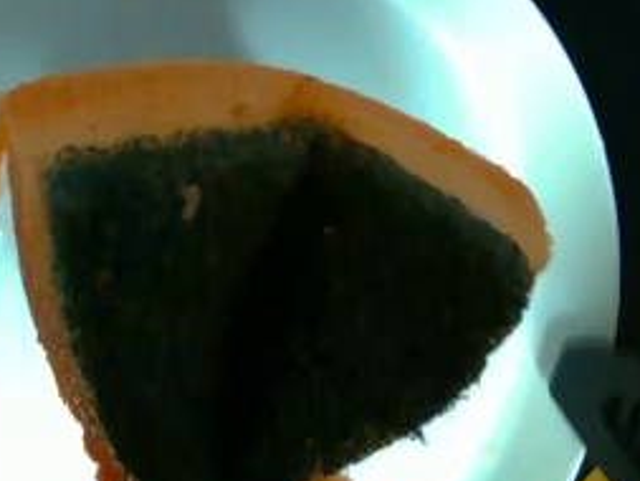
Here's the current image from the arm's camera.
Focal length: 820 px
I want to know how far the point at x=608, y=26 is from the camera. 8.2in
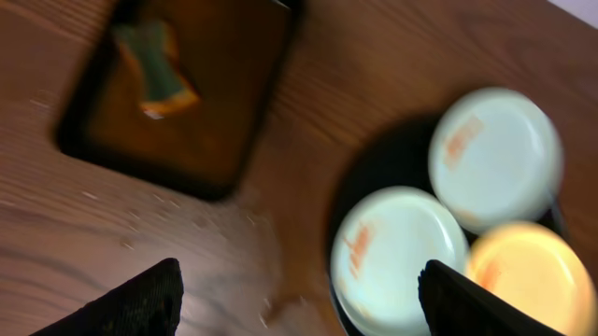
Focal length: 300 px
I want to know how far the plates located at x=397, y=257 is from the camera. 15.6in
